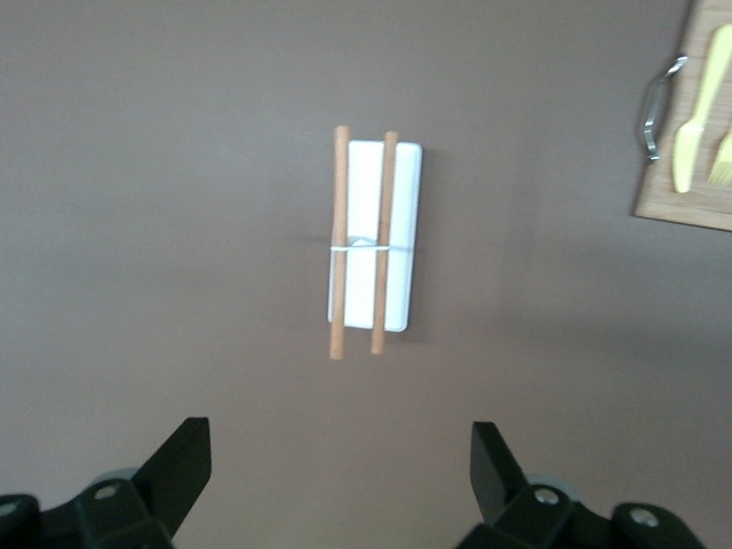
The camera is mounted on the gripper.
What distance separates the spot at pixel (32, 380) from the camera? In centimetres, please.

70.5

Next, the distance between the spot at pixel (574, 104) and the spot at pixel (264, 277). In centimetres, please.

44.6

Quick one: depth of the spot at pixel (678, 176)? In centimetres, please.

49.7

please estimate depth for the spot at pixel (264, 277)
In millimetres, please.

614

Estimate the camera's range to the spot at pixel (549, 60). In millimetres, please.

512

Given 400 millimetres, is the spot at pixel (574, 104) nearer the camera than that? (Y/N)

N

